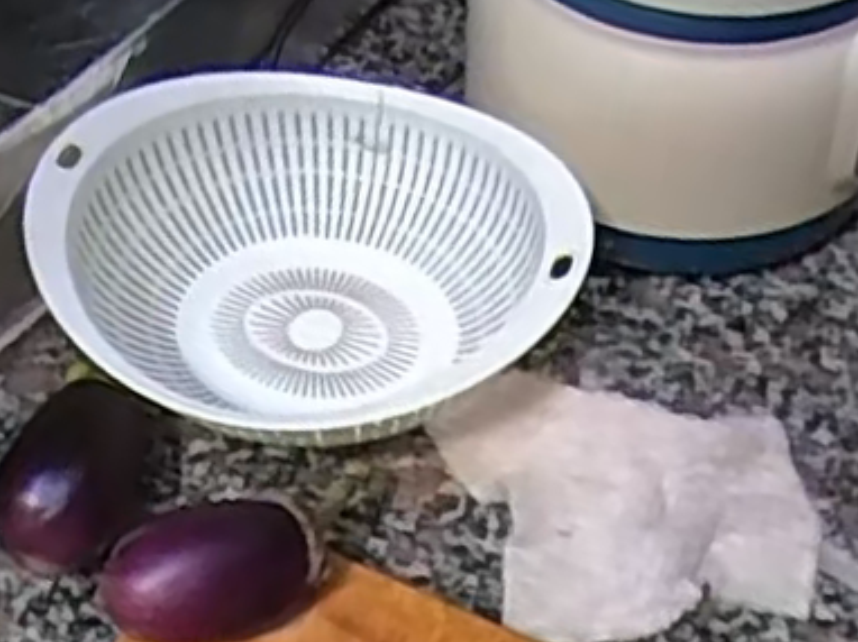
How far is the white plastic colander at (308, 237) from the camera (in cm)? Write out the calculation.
Edges: (25, 197), (581, 290)
Real span ≈ 29.6 cm
Span in pixels = √((581 − 25)² + (290 − 197)²) = 564 px
Focal length ≈ 1340 px
Depth = focal length × real span / span in pixels = 1340 × 29.6 / 564 = 70.3 cm
